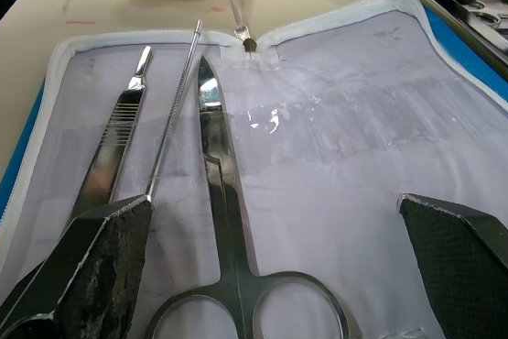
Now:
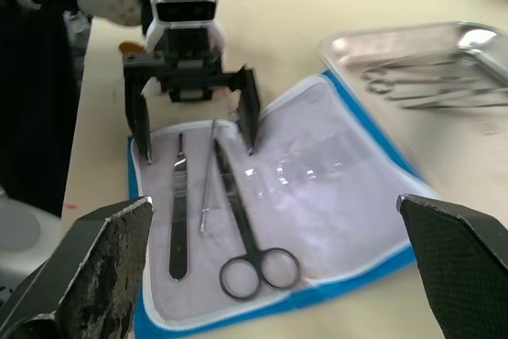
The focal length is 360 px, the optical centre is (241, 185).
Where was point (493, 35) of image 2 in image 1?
out of view
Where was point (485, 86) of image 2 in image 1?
out of view
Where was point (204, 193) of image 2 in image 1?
[162, 145]
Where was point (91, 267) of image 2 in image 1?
on the gripper
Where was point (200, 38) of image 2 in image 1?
out of view
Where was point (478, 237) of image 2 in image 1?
on the gripper
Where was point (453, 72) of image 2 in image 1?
out of view
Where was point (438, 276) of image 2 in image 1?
on the gripper
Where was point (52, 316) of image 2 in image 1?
on the gripper
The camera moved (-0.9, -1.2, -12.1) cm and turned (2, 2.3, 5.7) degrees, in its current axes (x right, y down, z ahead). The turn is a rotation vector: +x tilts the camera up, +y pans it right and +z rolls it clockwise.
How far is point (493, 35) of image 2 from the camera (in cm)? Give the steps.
In image 1: out of view, so can't triangulate
Estimated depth: about 37.2 cm
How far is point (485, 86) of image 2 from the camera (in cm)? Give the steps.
In image 1: out of view, so can't triangulate
Estimated depth: about 34.2 cm
